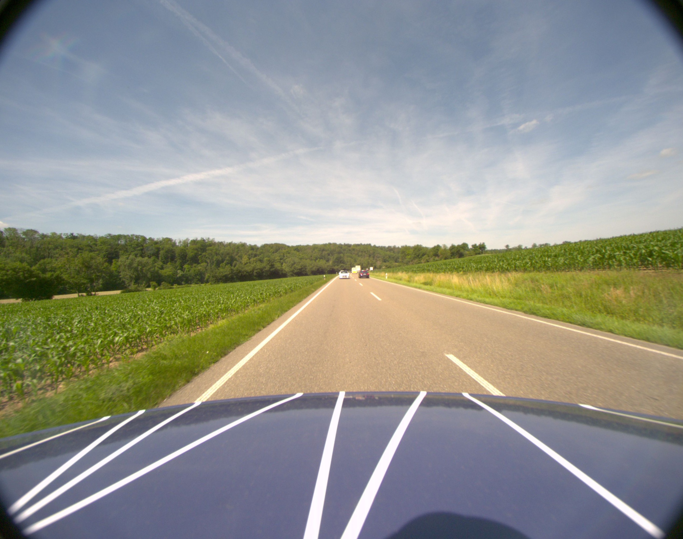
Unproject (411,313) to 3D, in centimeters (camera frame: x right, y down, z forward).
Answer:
(252, 154, 883)

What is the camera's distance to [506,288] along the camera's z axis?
39.9 ft

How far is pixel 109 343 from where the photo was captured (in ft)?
21.9

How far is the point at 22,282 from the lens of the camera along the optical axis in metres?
56.1

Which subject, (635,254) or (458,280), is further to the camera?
(458,280)

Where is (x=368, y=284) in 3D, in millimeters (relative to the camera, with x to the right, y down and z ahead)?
(2749, 1351, 25380)

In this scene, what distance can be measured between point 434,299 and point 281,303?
7.86 metres

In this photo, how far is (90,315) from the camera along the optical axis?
43.2ft

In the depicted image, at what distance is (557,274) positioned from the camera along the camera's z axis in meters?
11.7

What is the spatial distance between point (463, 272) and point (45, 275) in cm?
9370

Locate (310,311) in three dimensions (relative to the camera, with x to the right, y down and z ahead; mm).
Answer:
(-1302, 1612, 9765)

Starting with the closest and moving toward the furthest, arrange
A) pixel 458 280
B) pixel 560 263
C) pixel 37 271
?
pixel 560 263
pixel 458 280
pixel 37 271

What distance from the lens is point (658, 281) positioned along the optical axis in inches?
305

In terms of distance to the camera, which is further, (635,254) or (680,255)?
(635,254)

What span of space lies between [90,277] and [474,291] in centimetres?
9787

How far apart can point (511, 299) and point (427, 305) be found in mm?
4029

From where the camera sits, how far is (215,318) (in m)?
10.8

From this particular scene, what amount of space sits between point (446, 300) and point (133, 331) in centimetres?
1265

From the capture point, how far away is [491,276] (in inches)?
679

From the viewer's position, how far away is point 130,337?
7341 mm

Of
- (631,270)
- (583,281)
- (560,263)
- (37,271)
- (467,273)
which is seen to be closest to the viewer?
(583,281)

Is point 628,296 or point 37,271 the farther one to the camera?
point 37,271

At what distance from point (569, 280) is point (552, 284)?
68cm
